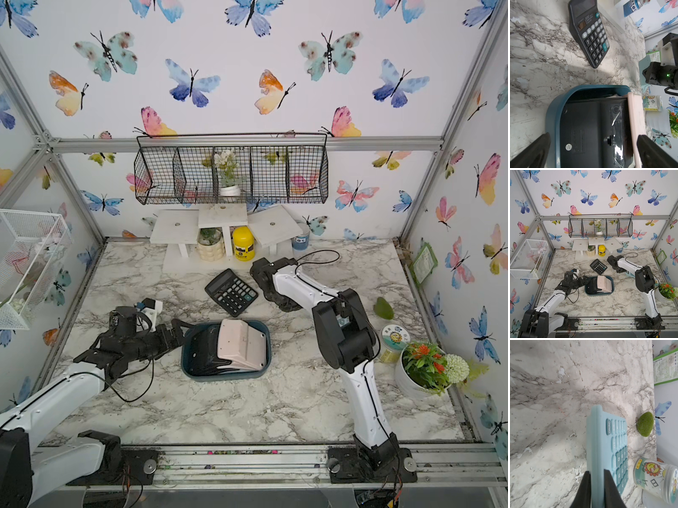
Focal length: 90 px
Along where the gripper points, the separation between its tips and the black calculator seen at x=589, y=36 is 19.2 centimetres.
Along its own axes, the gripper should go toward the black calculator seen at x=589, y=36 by 0.8 centimetres left and 8.4 centimetres up.
